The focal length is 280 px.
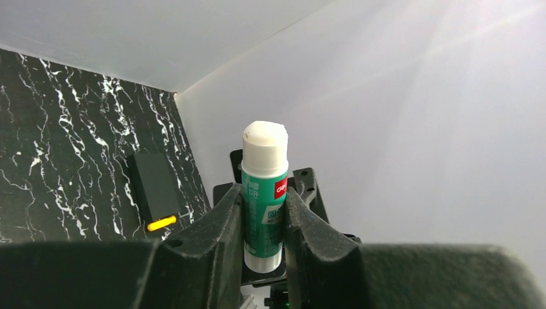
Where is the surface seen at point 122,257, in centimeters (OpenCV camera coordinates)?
(-1.7, 1.2, 3.3)

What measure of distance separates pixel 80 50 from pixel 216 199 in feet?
1.71

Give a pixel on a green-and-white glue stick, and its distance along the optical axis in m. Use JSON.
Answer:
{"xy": [264, 167], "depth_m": 0.107}

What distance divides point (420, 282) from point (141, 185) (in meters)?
0.67

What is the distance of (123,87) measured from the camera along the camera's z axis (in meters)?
0.72

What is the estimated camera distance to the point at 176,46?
706 mm

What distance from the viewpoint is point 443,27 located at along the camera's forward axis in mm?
667

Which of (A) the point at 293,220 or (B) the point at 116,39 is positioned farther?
(B) the point at 116,39

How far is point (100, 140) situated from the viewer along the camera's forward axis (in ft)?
1.96

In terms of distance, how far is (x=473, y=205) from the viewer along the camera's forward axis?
25.60 inches

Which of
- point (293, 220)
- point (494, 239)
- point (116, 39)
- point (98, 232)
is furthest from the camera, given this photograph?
point (494, 239)

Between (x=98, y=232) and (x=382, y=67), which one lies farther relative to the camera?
(x=382, y=67)

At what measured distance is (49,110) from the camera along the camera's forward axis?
520mm

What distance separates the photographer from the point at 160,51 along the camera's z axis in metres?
0.70

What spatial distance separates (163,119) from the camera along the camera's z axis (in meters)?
0.82

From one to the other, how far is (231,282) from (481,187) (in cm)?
75.0

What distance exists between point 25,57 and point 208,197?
558 millimetres

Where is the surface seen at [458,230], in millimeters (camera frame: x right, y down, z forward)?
(460, 177, 666)
